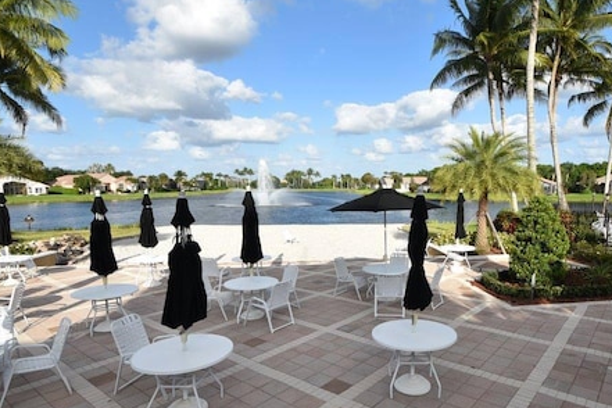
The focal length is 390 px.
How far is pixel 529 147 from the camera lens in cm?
1536

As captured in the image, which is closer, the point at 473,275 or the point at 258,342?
the point at 258,342

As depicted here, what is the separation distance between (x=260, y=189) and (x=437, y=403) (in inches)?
2524

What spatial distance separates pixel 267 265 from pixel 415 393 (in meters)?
10.1

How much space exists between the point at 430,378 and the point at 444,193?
10242mm

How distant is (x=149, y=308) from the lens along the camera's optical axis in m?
9.71

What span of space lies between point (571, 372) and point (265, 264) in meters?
11.0

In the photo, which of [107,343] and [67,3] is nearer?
[107,343]

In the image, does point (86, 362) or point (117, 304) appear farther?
point (117, 304)

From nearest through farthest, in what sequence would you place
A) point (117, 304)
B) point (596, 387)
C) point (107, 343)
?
1. point (596, 387)
2. point (107, 343)
3. point (117, 304)

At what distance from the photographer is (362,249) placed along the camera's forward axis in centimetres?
1756

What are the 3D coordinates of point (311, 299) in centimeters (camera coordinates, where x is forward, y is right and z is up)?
(989, 19, -244)

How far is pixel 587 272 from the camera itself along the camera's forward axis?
9832mm

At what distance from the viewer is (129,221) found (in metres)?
43.5

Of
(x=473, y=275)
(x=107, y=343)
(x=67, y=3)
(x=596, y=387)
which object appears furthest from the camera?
(x=67, y=3)

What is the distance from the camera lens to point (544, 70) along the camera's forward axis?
21.8m

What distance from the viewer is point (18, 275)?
1309 cm

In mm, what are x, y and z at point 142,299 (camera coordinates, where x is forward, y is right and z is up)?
(10601, -4171, -2496)

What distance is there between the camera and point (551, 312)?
7946mm

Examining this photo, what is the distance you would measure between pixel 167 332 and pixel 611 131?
32.2 metres

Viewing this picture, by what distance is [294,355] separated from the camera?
6.53 meters

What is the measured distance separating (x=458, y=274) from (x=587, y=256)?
492 cm

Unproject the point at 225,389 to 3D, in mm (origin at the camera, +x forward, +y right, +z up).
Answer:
(5605, -1112, -2643)
